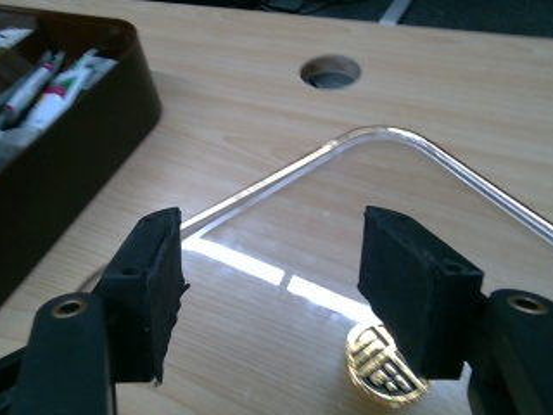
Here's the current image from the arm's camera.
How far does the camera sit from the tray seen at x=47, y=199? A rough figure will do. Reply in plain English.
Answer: About 210 mm from the camera.
